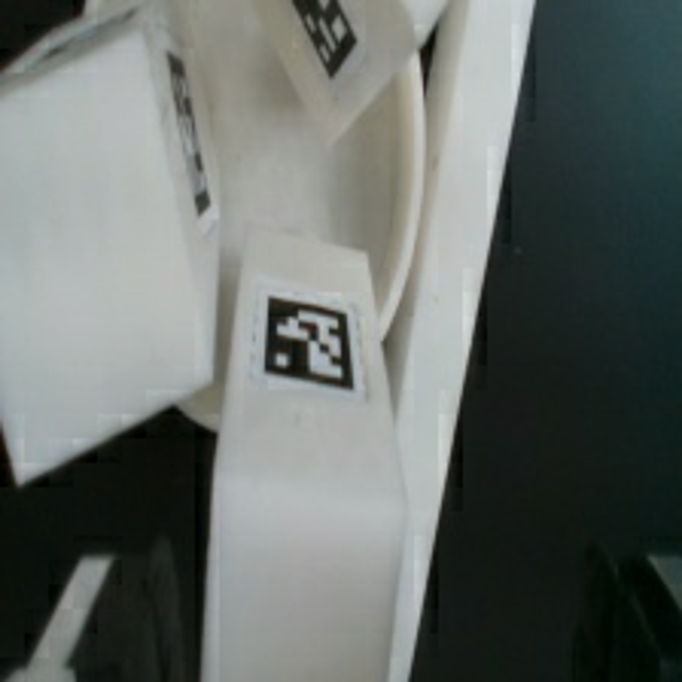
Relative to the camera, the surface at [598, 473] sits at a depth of 204 millimeters.
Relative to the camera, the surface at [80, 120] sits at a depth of 77 millimeters.
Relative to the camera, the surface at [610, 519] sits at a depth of 207 millimeters.
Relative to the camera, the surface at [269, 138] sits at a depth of 162 millimeters.
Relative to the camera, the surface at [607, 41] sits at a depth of 182 millimeters.
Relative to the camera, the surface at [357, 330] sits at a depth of 117 millimeters.
